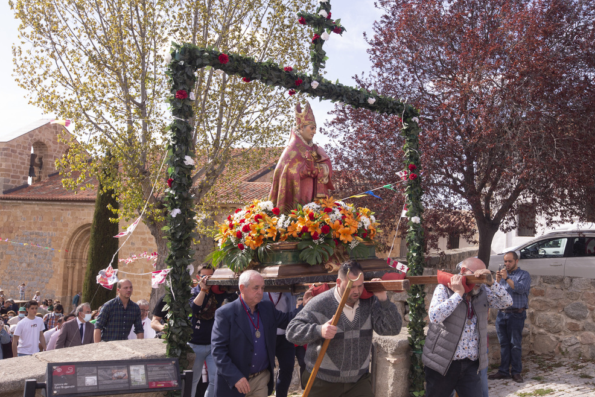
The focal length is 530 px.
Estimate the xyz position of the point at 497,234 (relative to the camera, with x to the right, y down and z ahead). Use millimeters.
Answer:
(6917, 1241, 18429)

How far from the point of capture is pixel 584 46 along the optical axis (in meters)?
9.82

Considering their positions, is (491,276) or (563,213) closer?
(491,276)

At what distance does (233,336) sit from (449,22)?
8.51 metres

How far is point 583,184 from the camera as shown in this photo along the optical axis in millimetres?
9034

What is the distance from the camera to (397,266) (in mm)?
7174

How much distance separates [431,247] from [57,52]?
10968 millimetres

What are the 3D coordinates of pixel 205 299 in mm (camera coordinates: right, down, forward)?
(-977, 1073, 5661)

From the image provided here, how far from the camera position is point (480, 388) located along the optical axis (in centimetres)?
472

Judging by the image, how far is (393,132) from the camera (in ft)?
35.7

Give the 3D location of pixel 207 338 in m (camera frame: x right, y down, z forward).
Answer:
(-0.95, 1.48, 5.61)

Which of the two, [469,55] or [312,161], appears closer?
[312,161]

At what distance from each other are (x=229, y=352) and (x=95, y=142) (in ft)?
36.6

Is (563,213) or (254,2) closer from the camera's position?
(563,213)

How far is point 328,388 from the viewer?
13.2ft

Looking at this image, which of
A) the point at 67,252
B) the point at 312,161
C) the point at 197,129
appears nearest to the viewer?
the point at 312,161

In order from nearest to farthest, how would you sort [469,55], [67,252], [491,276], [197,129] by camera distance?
[491,276], [469,55], [197,129], [67,252]

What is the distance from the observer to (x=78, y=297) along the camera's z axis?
74.8 feet

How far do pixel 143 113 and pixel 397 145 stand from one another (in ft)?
22.6

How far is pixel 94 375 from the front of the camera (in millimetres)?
3684

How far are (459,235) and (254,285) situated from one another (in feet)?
25.6

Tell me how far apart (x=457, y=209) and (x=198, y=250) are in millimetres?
12010

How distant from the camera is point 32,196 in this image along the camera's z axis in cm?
2556
